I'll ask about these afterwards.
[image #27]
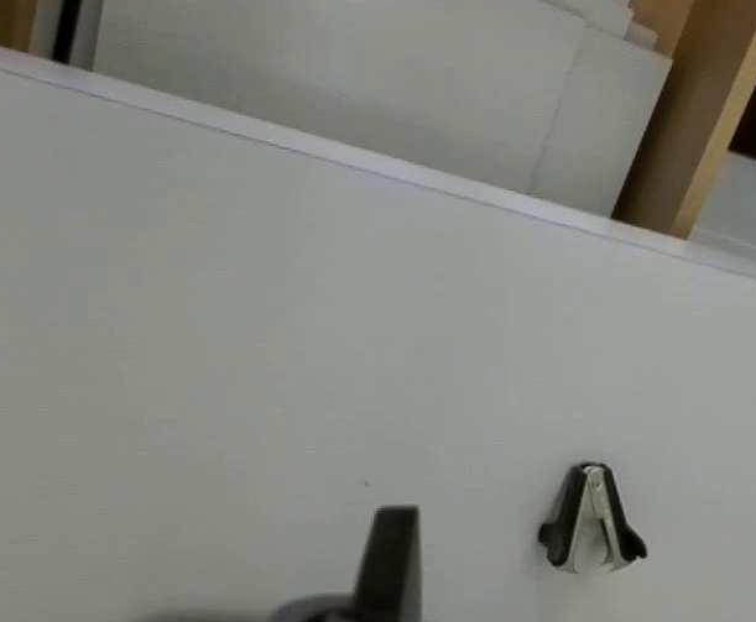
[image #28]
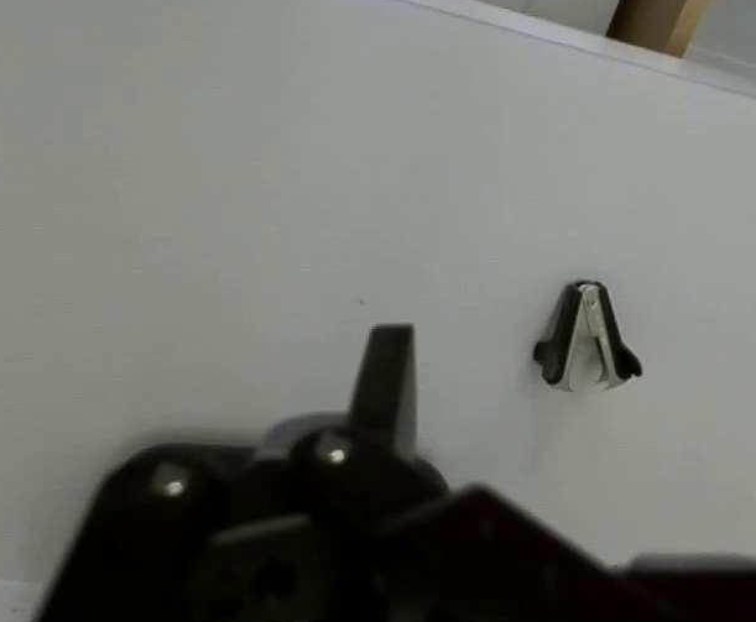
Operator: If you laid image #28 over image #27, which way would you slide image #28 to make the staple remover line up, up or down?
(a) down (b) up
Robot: a
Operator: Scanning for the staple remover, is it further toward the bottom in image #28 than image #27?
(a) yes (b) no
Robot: b
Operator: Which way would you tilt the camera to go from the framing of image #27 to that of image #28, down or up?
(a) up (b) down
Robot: b
